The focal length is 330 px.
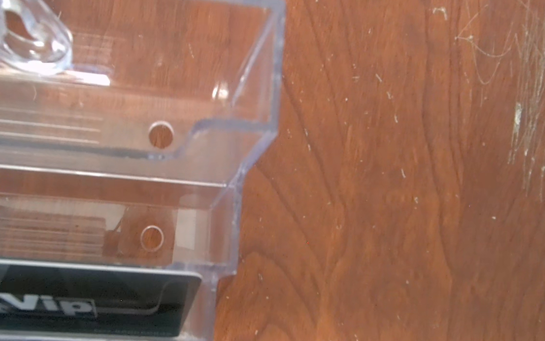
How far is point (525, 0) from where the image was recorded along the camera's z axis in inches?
9.35

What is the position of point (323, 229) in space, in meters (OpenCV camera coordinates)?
(0.022, 0.027, 0.170)

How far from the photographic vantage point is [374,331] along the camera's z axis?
17.1 cm

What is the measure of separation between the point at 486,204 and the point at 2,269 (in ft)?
0.722

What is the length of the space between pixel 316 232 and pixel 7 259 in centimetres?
13.3

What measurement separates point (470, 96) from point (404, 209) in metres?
0.071

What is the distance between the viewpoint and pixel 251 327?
0.149 metres

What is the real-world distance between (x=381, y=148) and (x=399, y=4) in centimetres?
7.7

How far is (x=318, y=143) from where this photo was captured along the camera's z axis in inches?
6.98

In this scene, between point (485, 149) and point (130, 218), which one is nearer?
point (130, 218)

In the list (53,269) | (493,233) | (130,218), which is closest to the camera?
(53,269)

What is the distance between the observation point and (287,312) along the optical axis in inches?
6.16

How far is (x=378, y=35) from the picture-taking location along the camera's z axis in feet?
0.659

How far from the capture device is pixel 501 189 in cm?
21.0

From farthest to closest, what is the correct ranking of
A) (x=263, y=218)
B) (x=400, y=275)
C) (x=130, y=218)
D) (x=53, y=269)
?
1. (x=400, y=275)
2. (x=263, y=218)
3. (x=130, y=218)
4. (x=53, y=269)

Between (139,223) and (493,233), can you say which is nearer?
(139,223)

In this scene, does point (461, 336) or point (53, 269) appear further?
point (461, 336)

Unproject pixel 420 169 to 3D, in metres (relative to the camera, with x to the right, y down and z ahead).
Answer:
(0.071, 0.000, 0.195)

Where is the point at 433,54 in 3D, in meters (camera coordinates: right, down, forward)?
(0.081, -0.057, 0.210)

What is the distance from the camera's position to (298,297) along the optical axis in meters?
0.160

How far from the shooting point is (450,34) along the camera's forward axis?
216 millimetres

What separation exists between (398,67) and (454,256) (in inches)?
3.73

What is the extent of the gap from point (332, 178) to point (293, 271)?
0.048 meters
